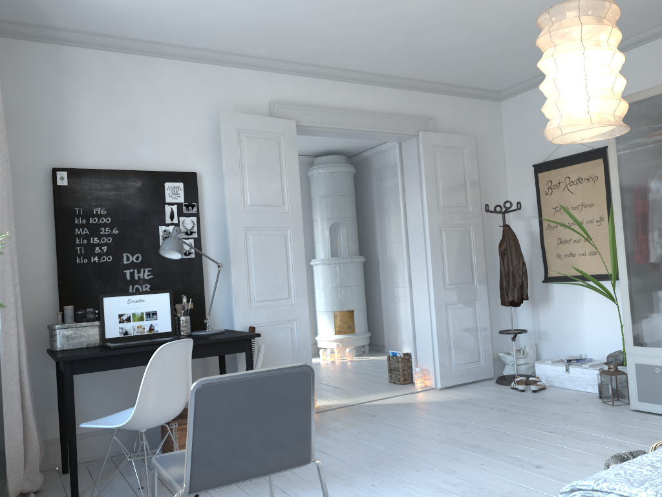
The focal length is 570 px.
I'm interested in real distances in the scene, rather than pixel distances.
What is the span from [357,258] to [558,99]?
5424 mm

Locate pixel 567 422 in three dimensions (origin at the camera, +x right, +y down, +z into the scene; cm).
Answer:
(158, 109, 382)

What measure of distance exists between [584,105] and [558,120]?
120mm

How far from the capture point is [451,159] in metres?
5.38

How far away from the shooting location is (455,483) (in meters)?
2.89

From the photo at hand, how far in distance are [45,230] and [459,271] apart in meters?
3.47

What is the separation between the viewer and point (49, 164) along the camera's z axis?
374 centimetres

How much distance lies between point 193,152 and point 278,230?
85cm

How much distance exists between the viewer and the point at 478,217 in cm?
550

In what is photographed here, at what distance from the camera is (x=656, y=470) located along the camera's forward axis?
50.2 inches

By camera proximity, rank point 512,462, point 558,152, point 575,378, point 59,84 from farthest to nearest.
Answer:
point 558,152 > point 575,378 > point 59,84 > point 512,462

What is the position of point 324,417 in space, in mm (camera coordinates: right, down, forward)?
(-53, 1227, 4455)

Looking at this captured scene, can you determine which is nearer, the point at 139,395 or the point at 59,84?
the point at 139,395

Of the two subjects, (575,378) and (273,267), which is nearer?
(273,267)

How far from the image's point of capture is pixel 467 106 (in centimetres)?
564

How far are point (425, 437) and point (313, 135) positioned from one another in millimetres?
2664

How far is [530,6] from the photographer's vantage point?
3908mm

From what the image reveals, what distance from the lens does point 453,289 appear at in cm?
529

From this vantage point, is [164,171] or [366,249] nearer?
[164,171]

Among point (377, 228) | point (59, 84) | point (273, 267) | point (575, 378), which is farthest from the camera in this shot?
point (377, 228)

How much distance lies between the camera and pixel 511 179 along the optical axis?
579 cm

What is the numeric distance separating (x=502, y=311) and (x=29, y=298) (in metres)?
4.18

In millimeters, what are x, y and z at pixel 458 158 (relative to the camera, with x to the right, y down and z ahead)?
(1201, -946, 5421)
